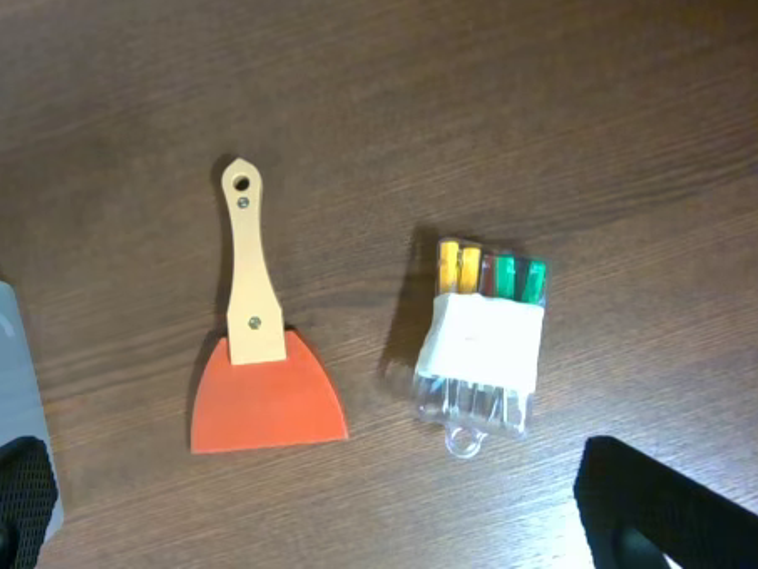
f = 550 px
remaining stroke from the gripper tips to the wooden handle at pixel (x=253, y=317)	22.1 centimetres
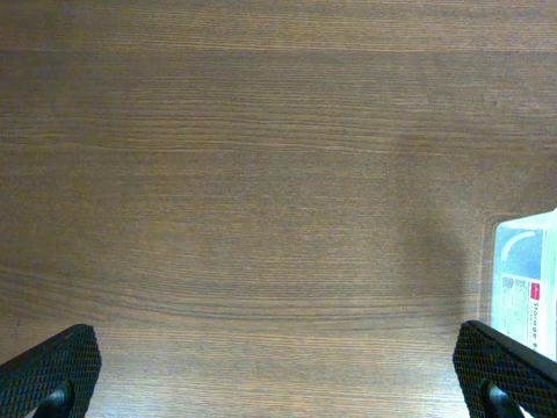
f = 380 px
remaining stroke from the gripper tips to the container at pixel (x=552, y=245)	15.1 centimetres
